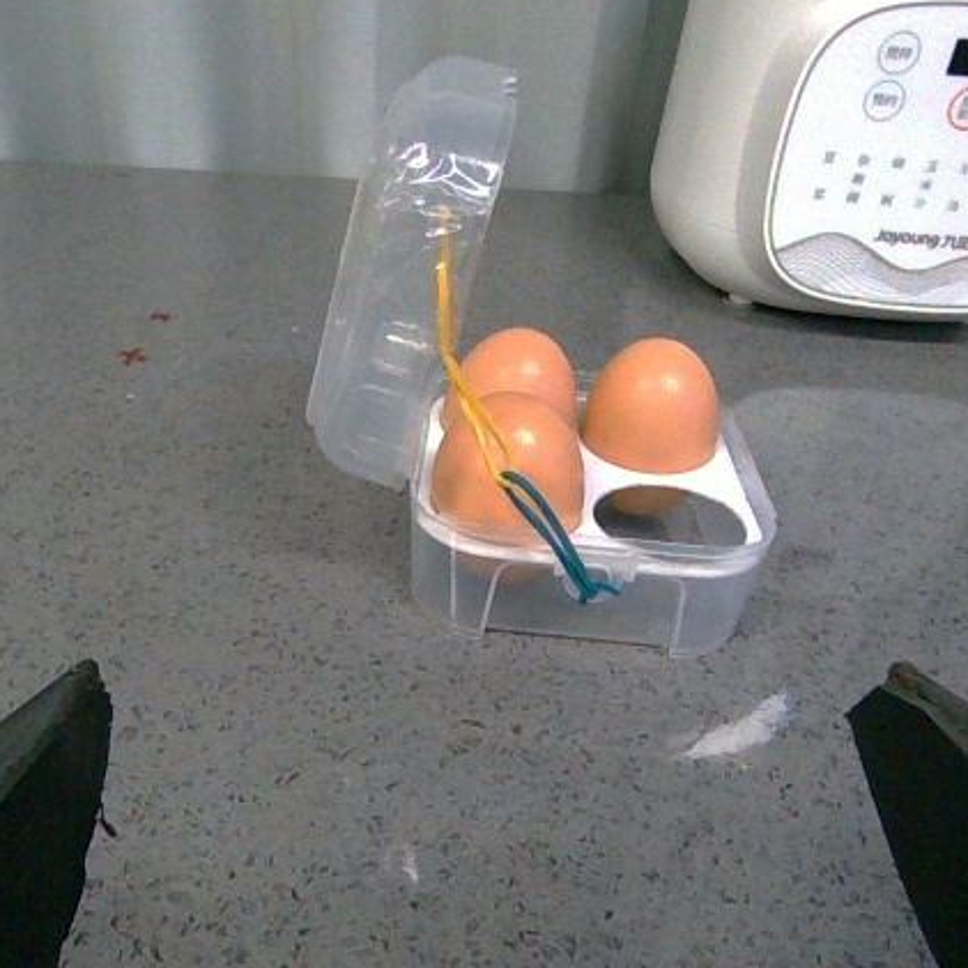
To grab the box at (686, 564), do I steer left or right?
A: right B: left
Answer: A
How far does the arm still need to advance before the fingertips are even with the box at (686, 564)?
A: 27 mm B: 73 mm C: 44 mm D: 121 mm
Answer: D
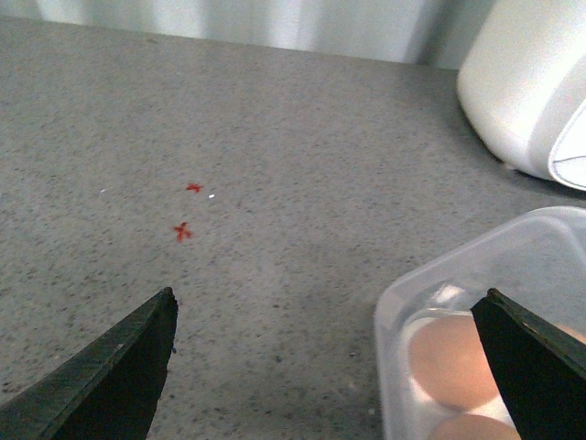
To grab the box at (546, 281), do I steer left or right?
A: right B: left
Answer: A
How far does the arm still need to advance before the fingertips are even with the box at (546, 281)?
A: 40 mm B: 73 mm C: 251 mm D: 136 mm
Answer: D
